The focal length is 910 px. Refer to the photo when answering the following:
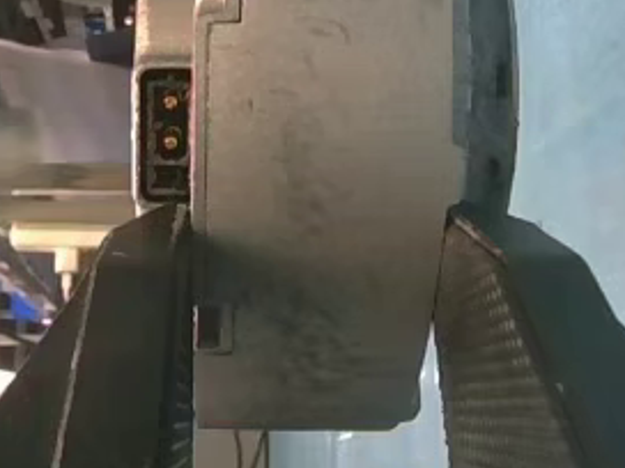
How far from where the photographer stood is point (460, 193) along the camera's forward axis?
0.305ft

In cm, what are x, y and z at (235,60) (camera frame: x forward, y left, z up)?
(8.9, 0.8, 1.7)

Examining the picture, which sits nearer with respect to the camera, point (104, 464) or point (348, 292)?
point (104, 464)

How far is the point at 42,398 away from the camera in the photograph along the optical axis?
0.068 metres

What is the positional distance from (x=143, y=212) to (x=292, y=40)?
2.6 cm

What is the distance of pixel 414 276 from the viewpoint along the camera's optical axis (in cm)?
9.6

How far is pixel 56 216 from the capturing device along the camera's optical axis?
36.67 inches

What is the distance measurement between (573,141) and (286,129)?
0.205m

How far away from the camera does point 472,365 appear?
86 millimetres

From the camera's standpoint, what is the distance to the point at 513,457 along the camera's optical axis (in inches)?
3.04

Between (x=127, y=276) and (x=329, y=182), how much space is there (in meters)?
0.023

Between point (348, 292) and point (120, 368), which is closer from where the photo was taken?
point (120, 368)

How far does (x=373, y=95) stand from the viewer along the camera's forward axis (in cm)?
9.0

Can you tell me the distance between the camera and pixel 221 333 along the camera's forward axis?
9.8 cm

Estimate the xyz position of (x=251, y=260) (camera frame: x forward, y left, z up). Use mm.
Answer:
(93, 6, -3)

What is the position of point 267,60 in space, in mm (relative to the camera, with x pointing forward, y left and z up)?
(89, 4, 17)

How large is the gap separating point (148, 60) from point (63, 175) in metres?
0.804

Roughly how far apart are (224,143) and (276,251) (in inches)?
0.48

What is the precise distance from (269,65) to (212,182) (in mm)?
13

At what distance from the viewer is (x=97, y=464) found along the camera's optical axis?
63 millimetres
